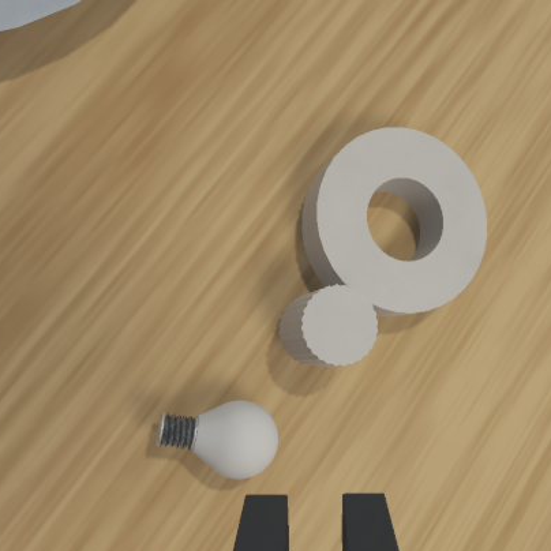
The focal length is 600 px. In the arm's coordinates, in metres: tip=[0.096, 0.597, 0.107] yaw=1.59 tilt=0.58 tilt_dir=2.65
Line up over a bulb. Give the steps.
Bulb: at (225, 438)
Where the gripper would land: (247, 465)
Error right in the image ≈ -0.007 m
Error up in the image ≈ 0.009 m
Image right, in the arm's axes = (cos(yaw), sin(yaw)) = (cos(1.59), sin(1.59)) = (-0.019, 1.000)
Image up, in the arm's axes = (-sin(yaw), cos(yaw)) = (-1.000, -0.019)
Move = error right × image right + error up × image up = -0.007 × (-0.019, 1.000) + 0.009 × (-1.000, -0.019) = (-0.009, -0.007) m
Target = tip + move = (0.096, 0.597) + (-0.009, -0.007) = (0.087, 0.590) m
Distance to move = √((-0.009)² + (-0.007)²) = 0.011 m
Lined up before the move (within 0.02 m)? 0.011 < 0.02, so yes
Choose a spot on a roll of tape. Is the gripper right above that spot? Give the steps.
Roll of tape: at (434, 207)
Where the gripper would land: (247, 465)
Error right in the image ≈ 0.078 m
Error up in the image ≈ 0.094 m
Image right, in the arm's axes = (cos(yaw), sin(yaw)) = (cos(1.59), sin(1.59)) = (-0.019, 1.000)
Image up, in the arm's axes = (-sin(yaw), cos(yaw)) = (-1.000, -0.019)
Move = error right × image right + error up × image up = 0.078 × (-0.019, 1.000) + 0.094 × (-1.000, -0.019) = (-0.095, 0.076) m
Target = tip + move = (0.096, 0.597) + (-0.095, 0.076) = (0.001, 0.673) m
Distance to move = √((-0.095)² + 0.076²) = 0.122 m
Lined up (within 0.02 m)? 0.122 ≥ 0.02, so no
